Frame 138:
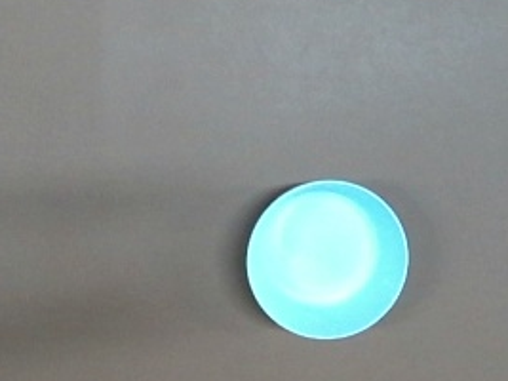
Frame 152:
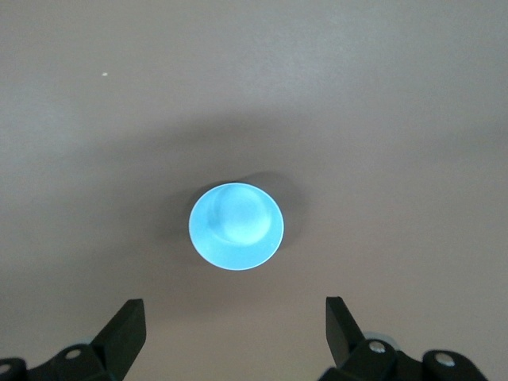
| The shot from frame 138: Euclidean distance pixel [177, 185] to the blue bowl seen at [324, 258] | 12.8 centimetres |
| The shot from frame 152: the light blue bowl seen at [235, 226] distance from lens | 42.9 centimetres |
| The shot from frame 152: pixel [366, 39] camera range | 36.5 centimetres |
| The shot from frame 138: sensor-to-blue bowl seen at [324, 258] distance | 58.1 centimetres |
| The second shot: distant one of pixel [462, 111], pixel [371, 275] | Pixel [371, 275] |
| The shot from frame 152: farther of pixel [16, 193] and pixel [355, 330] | Pixel [16, 193] |
